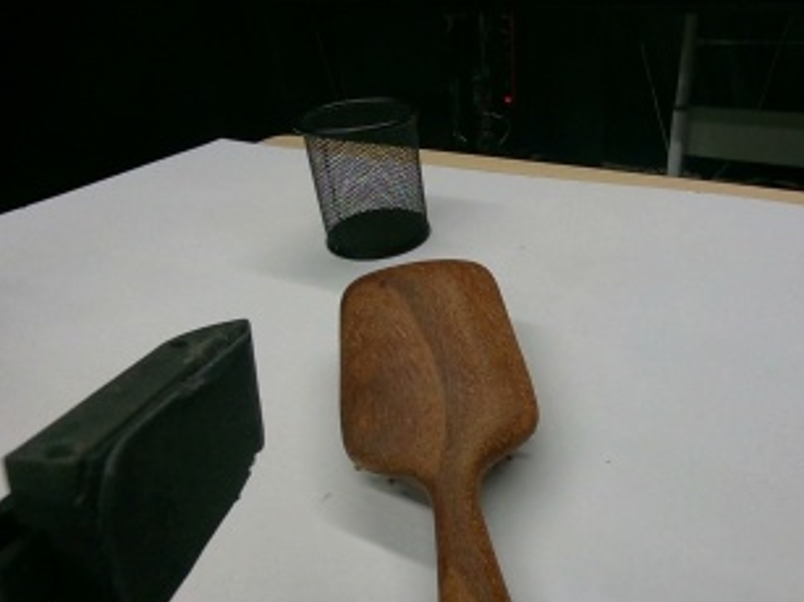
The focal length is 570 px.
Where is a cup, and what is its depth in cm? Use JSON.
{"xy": [360, 132], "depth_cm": 37.2}
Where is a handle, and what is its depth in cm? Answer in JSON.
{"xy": [483, 577], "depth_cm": 17.9}
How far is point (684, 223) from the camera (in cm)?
44.0
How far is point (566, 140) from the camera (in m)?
2.002
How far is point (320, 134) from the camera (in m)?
0.374
